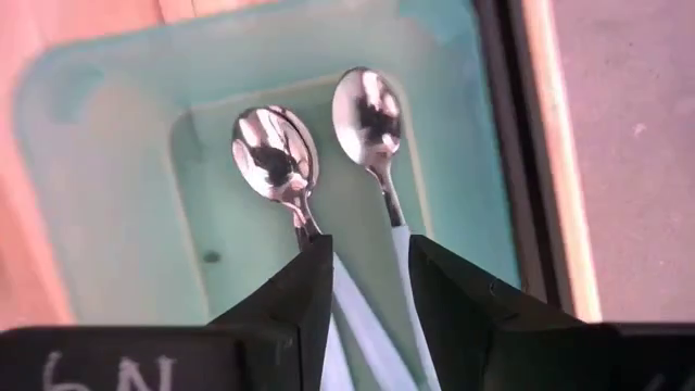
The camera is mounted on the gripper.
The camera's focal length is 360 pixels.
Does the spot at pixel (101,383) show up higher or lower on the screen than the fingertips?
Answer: lower
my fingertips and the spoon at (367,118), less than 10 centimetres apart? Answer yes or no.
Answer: yes
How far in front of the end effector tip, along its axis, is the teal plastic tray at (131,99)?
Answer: roughly 6.8 centimetres
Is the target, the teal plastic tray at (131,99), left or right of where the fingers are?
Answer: left
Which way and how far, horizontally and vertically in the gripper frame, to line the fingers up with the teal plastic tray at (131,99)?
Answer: left: 10.7 centimetres and up: 4.0 centimetres
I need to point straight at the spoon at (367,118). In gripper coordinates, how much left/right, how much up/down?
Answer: left: 0.1 centimetres and up: 3.3 centimetres
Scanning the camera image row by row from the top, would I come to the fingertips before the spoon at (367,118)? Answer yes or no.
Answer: no
